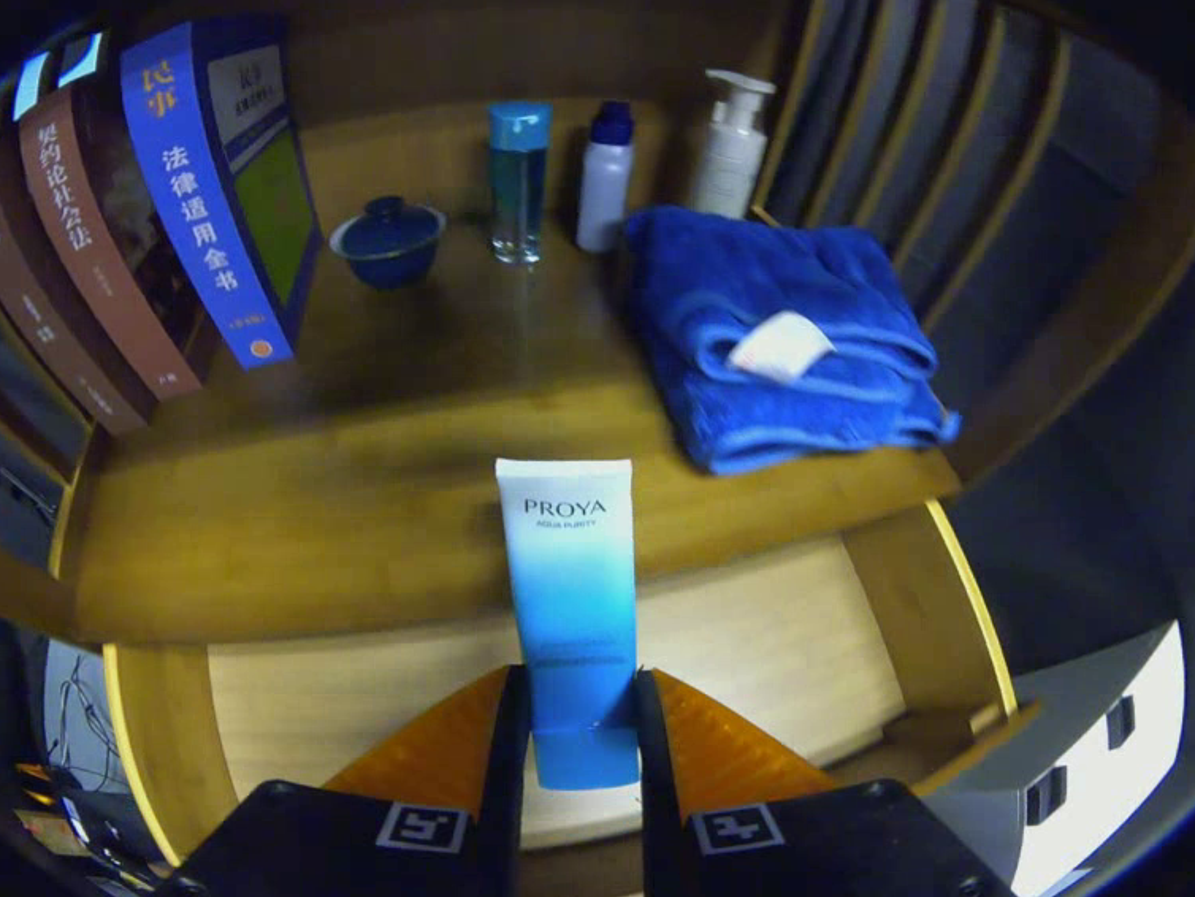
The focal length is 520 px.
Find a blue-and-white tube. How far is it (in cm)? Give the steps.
Pixel: (569, 612)
Edges: (519, 626), (637, 622)
Span in the image = √((637 - 519)² + (626 - 622)²) = 118 px
True span ≈ 3.3 cm
Depth = focal length · true span / span in the image = 520 · 3.3 / 118 = 14.5 cm
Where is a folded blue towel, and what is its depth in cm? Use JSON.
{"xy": [777, 335], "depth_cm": 22.0}
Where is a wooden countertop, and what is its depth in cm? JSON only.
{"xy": [325, 517], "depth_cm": 22.6}
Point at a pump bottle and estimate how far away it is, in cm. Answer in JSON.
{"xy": [731, 145], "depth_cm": 27.4}
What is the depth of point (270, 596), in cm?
20.1
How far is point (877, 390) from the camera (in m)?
0.237
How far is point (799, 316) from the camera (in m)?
0.227
